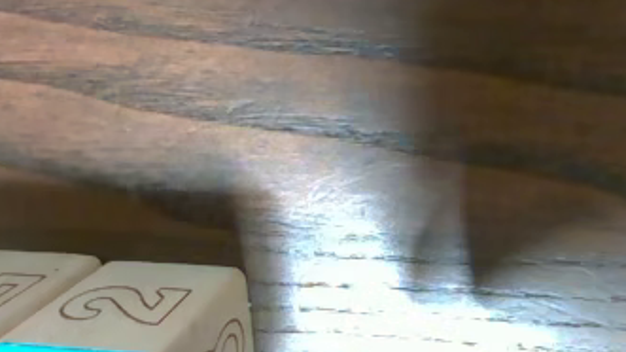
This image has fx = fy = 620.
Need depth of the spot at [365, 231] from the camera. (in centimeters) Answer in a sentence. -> I'd estimate 11.0 cm.
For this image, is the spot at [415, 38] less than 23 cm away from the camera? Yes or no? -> Yes
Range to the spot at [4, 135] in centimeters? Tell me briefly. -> Maybe 12.7 cm.
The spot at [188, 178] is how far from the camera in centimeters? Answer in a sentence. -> The camera is 11.7 cm from the spot at [188, 178].
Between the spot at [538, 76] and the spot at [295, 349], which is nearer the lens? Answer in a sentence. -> The closer one is the spot at [538, 76].
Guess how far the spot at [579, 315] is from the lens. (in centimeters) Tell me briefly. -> 10.2 cm from the camera.
